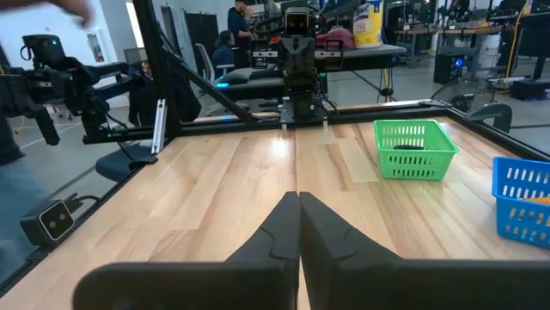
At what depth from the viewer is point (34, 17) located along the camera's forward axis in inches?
170.28

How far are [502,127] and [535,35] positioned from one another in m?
4.602

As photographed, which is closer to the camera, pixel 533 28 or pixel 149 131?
pixel 149 131

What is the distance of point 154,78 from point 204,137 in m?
0.195

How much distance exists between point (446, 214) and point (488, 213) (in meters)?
0.052

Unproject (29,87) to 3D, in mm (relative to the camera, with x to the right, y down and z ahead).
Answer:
(-528, -150, 600)

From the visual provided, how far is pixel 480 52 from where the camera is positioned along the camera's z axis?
15.405 feet

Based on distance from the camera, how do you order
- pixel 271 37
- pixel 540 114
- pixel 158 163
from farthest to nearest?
pixel 540 114
pixel 158 163
pixel 271 37

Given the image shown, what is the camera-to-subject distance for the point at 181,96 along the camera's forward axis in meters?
0.819

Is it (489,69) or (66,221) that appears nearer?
(66,221)

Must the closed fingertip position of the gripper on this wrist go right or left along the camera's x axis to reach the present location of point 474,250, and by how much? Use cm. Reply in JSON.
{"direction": "right", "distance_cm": 21.2}

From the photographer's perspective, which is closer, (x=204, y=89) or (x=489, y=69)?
(x=204, y=89)

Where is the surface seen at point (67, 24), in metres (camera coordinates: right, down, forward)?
(-3.364, -2.166, 4.524)

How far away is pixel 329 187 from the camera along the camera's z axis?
0.456 metres

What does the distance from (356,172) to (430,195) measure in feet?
0.405

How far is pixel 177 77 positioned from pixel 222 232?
0.517m

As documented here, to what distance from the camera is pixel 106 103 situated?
82.6 centimetres

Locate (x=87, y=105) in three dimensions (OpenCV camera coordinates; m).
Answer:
(-0.517, -0.142, 0.771)

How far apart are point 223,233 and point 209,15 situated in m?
5.084

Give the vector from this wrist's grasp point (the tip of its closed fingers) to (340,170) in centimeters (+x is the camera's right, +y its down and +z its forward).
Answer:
(11.3, 0.7, 39.3)

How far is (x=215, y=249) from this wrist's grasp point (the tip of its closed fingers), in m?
0.270

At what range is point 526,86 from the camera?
3.585 m

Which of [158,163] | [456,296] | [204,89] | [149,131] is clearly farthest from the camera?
[149,131]

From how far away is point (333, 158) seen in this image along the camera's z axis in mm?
554

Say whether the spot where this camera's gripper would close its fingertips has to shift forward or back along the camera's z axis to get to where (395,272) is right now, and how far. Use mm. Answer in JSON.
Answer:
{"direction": "back", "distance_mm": 69}

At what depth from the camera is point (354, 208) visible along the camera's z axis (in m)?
0.394

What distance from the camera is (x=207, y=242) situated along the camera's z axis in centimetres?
36.1
